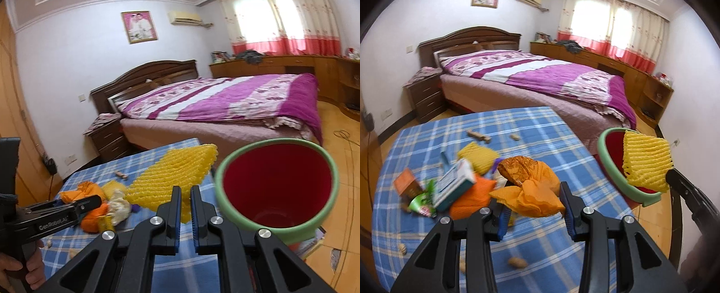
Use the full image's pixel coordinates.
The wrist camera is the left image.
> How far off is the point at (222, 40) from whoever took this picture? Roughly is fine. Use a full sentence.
From the look of it, the point at (222, 40) is 10 ft from the camera.
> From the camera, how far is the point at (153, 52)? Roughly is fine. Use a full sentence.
The distance from the camera to the point at (153, 52) is 8 ft.
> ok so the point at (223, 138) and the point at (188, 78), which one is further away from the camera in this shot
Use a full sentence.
Looking at the point at (223, 138) and the point at (188, 78), the one further back is the point at (188, 78).
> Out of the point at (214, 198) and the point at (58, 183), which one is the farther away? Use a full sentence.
Out of the point at (214, 198) and the point at (58, 183), the one further from the camera is the point at (58, 183).
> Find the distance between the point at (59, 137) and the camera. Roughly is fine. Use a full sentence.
The distance between the camera and the point at (59, 137) comes out to 5 ft.
